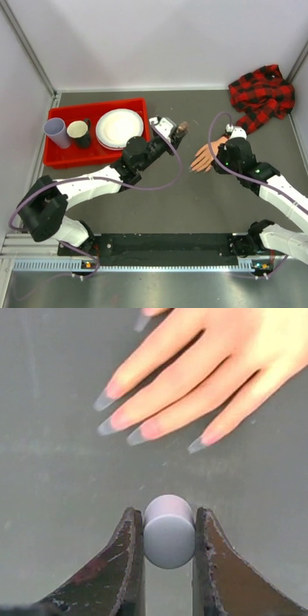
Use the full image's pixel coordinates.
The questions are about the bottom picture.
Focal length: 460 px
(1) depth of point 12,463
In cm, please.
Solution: Approx. 30.2 cm.
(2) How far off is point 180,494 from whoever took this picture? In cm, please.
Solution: Approx. 26.8 cm.
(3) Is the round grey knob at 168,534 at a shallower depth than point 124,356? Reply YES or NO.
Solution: YES.
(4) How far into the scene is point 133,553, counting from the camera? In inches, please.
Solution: Approx. 4.2 in.
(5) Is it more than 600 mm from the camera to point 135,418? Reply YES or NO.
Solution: NO.
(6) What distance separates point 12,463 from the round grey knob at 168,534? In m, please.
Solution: Approx. 0.200 m.
